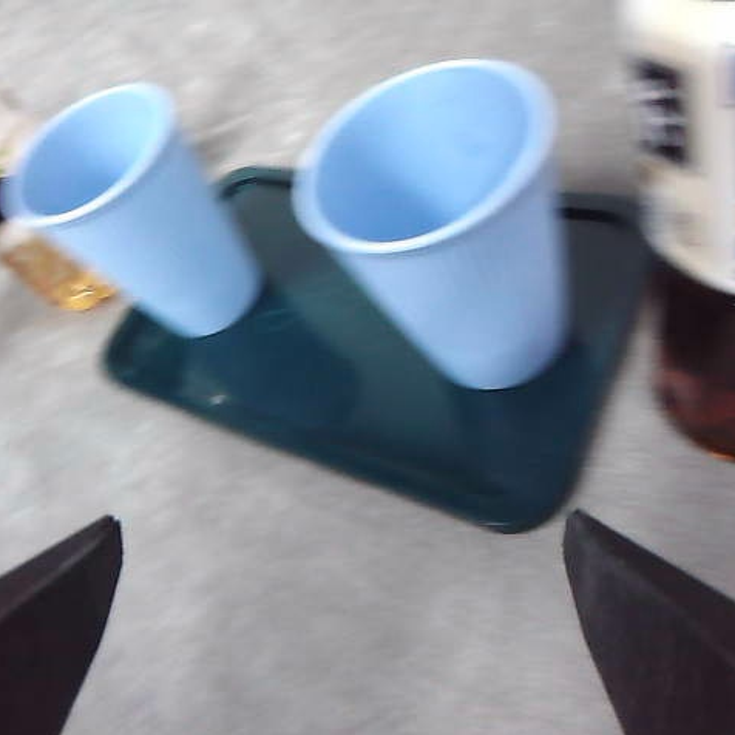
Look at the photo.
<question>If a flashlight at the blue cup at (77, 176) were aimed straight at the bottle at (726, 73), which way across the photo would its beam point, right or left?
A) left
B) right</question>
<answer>B</answer>
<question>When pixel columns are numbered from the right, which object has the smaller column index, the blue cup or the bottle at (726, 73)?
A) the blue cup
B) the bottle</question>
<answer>B</answer>
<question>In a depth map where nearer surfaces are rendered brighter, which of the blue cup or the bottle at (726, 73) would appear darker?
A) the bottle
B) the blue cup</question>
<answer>B</answer>
